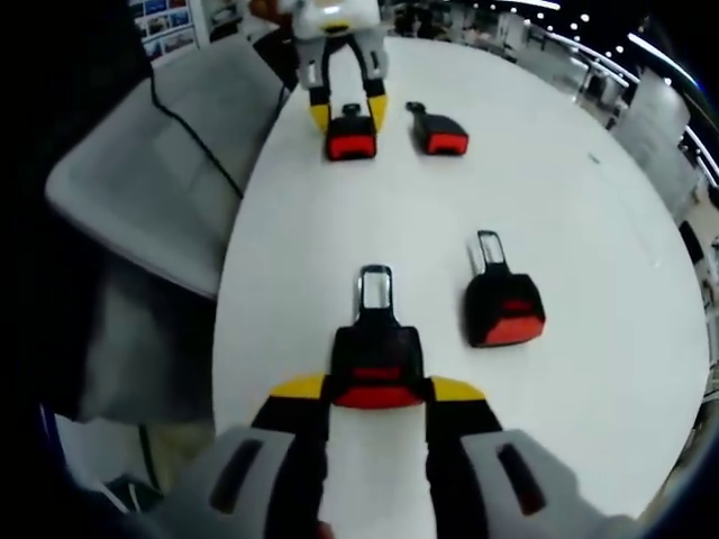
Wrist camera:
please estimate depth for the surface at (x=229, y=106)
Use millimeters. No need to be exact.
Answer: 213
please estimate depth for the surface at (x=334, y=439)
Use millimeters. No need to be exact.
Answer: 120
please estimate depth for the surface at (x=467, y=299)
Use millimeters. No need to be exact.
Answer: 152
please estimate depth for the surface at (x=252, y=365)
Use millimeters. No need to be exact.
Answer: 141
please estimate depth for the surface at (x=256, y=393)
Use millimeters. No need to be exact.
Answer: 132
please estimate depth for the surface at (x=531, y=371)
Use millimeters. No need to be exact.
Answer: 132
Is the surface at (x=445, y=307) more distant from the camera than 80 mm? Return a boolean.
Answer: True
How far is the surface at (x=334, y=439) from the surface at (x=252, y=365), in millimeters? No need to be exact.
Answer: 73
